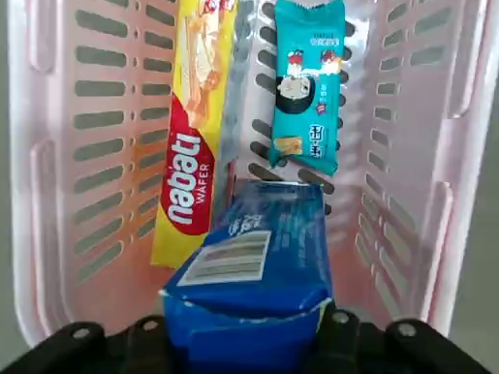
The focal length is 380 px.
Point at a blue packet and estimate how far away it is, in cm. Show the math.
Position in the image: (247, 299)
Edges: (165, 285), (330, 277)
Span in pixels = √((330 - 165)² + (285 - 277)²) = 165 px
True span ≈ 5.2 cm
Depth = focal length · true span / span in pixels = 380 · 5.2 / 165 = 12.0 cm
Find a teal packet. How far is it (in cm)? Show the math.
Position in the image: (309, 33)
Edges: (303, 164), (310, 8)
Span in pixels = √((310 - 303)² + (164 - 8)²) = 156 px
True span ≈ 11.1 cm
Depth = focal length · true span / span in pixels = 380 · 11.1 / 156 = 27.0 cm
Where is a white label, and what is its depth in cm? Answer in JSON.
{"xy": [233, 261], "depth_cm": 13.3}
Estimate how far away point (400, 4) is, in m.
0.239
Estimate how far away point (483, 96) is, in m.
0.148
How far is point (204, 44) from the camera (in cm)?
20.4
